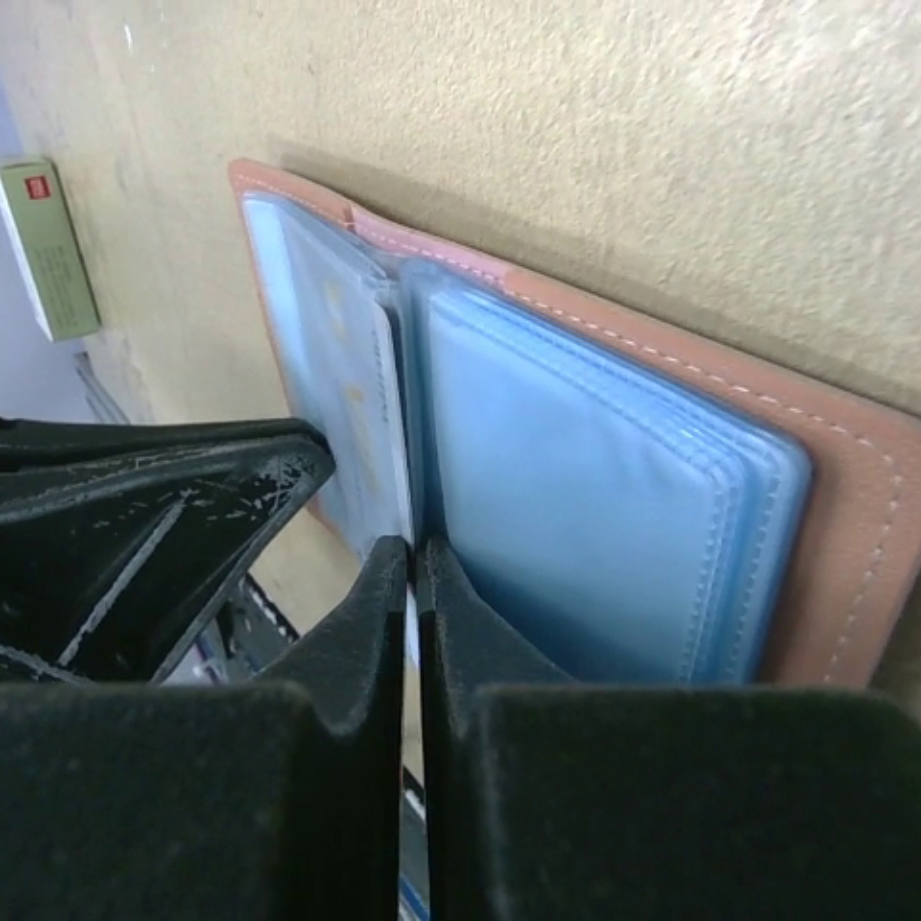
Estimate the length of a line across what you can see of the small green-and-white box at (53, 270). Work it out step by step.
True size ≈ 11.3 cm
Edges: (18, 159), (74, 336)
Size in the image = √((74 − 18)² + (336 − 159)²) = 186 px
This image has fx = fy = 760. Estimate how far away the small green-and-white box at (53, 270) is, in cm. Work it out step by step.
Depth = focal length × true size / size in the image = 760 × 11.3 / 186 = 46.2 cm
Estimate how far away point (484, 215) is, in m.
0.12
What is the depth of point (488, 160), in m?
0.11
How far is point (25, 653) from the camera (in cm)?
16.9
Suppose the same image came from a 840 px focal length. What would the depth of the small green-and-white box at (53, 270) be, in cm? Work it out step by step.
Depth = focal length × true size / size in the image = 840 × 11.3 / 186 = 51.0 cm
